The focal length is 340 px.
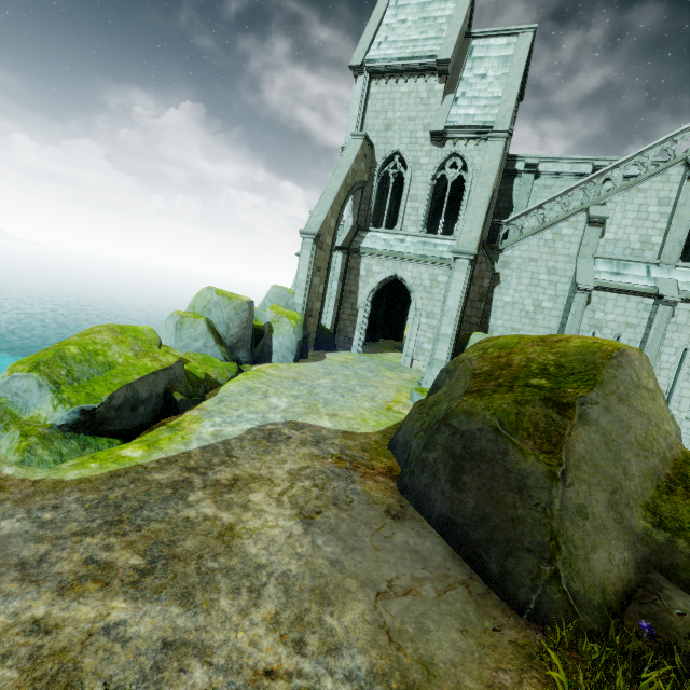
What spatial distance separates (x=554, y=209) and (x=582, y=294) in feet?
21.2

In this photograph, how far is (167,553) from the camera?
404 centimetres

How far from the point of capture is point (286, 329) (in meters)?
14.4

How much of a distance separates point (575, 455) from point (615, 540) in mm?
1128

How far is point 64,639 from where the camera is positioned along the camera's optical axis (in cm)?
294

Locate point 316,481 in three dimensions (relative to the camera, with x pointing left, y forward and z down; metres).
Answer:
(0.51, 6.11, 2.42)

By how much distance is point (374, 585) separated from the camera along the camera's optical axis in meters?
4.12

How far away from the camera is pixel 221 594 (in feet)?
12.0

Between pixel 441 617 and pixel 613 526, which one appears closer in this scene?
pixel 441 617

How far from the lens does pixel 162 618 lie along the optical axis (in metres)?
3.29

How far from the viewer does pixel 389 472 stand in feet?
22.6

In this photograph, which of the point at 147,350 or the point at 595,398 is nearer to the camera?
the point at 595,398

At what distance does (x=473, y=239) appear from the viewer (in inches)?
543

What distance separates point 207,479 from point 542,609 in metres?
4.87

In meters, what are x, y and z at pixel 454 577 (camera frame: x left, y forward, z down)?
(-1.42, 4.48, 3.02)

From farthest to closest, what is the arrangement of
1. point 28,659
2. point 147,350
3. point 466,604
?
1. point 147,350
2. point 466,604
3. point 28,659

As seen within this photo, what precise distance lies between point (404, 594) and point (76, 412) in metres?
5.97

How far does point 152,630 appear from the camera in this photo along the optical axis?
10.4 feet

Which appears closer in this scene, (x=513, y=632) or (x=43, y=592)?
(x=43, y=592)

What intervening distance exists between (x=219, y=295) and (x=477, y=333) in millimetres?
11034

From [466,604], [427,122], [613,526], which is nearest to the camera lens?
[466,604]

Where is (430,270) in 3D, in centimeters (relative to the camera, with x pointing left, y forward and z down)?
(-453, 1822, -396)

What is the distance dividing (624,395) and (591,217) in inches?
535
